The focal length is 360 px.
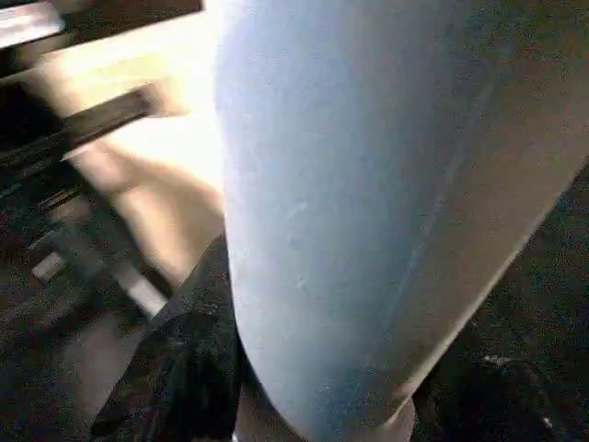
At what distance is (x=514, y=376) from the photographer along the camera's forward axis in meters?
0.063

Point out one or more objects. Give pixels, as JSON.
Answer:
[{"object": "leg", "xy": [351, 202]}]

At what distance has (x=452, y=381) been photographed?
72mm

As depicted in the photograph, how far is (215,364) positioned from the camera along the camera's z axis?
68mm

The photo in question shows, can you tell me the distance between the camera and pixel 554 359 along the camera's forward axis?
170 millimetres
